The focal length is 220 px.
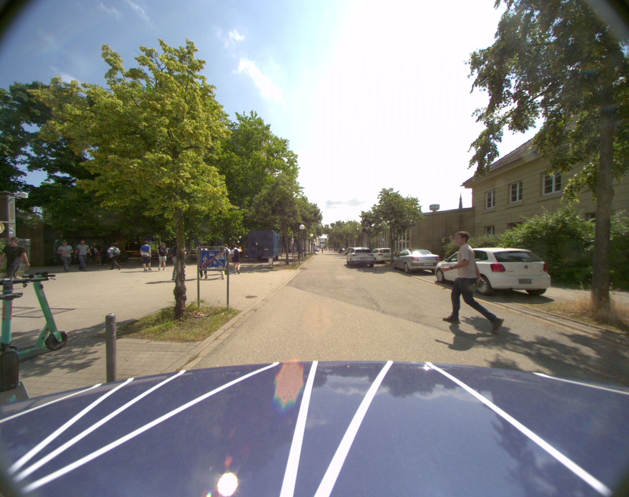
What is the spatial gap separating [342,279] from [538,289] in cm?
746

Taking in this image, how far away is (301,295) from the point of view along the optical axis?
8147 mm

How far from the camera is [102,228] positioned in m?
17.9

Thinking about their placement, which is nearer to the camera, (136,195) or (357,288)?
(136,195)

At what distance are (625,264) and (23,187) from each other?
36821 mm

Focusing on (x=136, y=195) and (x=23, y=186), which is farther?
(x=23, y=186)

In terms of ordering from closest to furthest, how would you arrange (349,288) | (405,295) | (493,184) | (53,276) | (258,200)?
(405,295), (349,288), (53,276), (258,200), (493,184)

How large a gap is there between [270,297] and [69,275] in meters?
12.7

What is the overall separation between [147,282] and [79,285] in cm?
229

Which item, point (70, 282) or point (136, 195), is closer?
point (136, 195)

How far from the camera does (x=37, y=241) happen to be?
1671 centimetres

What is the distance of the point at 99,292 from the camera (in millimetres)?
7902

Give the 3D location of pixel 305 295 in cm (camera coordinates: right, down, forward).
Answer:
(-36, 162, 794)

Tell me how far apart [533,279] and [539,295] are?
2.07 ft

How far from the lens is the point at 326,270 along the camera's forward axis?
644 inches

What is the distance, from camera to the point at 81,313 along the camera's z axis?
18.3ft

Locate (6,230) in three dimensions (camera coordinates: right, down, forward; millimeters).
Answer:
(-14085, -933, 10069)

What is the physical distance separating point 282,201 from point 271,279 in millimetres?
7609

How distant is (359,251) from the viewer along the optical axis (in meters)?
17.0

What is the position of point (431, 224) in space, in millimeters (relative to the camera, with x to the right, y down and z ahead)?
(11290, -2542, 21572)

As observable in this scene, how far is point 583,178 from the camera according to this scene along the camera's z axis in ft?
17.9

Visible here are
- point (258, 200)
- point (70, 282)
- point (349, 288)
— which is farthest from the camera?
point (258, 200)

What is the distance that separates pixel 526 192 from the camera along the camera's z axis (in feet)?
52.3
